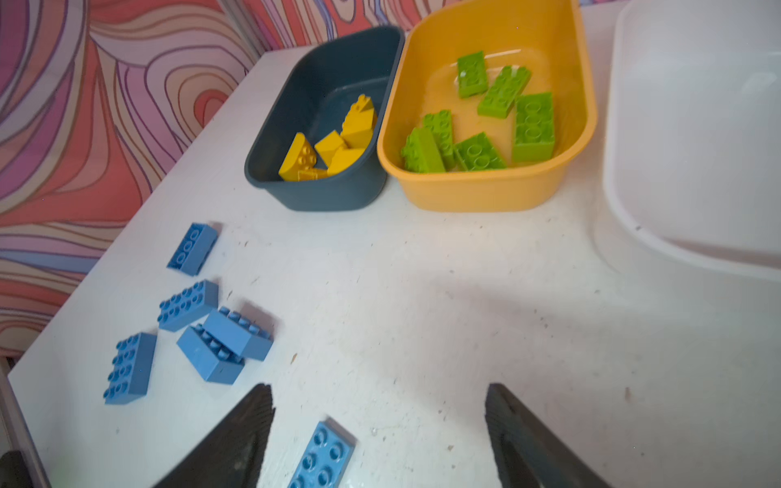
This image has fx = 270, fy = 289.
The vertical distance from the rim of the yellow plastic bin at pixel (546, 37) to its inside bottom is 6.4 centimeters.
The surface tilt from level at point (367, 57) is 79°.
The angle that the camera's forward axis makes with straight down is 34°.
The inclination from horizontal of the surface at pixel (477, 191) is 80°.
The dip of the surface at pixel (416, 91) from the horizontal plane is 80°.
